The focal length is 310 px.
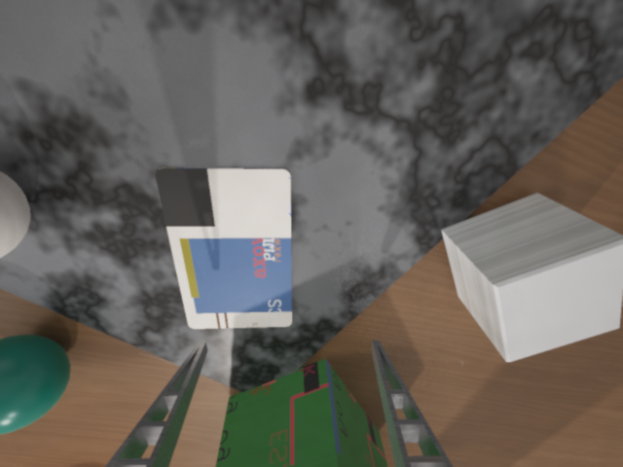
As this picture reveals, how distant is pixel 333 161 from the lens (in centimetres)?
12.5

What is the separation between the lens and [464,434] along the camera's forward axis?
0.750 ft

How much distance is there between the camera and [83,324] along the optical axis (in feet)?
0.525

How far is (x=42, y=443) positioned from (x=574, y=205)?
1.130 ft

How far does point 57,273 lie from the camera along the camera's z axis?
0.143 m

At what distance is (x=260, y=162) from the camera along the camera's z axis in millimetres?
124

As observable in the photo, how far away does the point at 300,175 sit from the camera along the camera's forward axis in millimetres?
127

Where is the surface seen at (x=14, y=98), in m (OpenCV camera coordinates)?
(-0.105, -0.047, 0.108)

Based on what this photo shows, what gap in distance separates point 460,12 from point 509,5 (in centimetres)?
1.6

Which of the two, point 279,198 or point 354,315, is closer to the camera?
point 279,198

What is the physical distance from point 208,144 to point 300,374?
13.6cm

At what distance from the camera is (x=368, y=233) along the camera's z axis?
142mm

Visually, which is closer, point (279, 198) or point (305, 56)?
point (305, 56)

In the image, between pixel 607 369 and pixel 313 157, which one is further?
pixel 607 369

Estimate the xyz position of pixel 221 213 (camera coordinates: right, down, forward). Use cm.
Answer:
(-3.9, -0.9, 13.2)

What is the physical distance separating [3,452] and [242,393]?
175mm

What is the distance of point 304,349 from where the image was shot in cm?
17.5
